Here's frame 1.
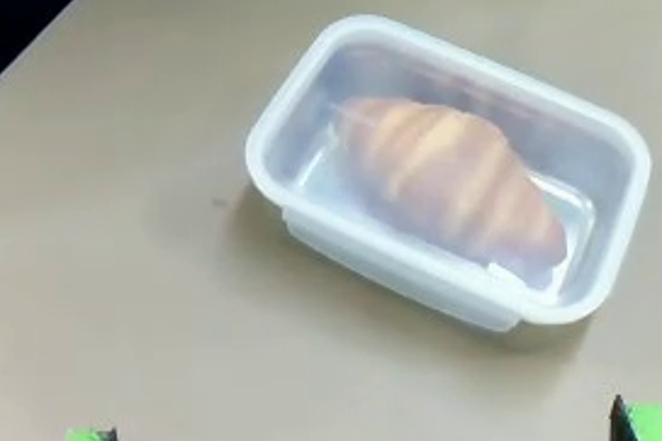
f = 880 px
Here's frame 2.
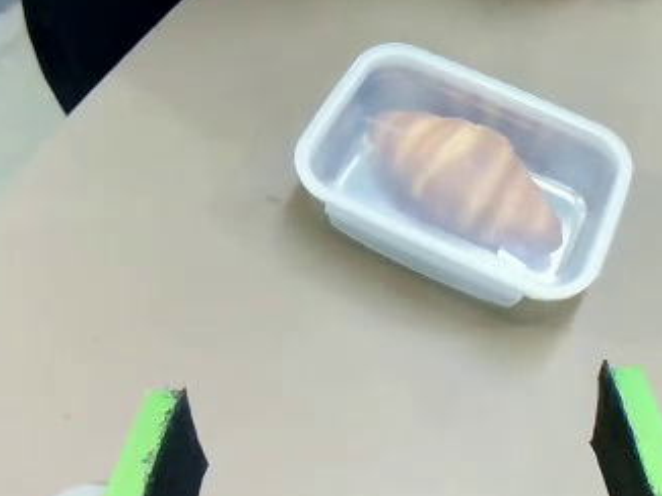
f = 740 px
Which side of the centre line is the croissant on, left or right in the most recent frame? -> Right
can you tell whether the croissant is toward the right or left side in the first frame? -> Right
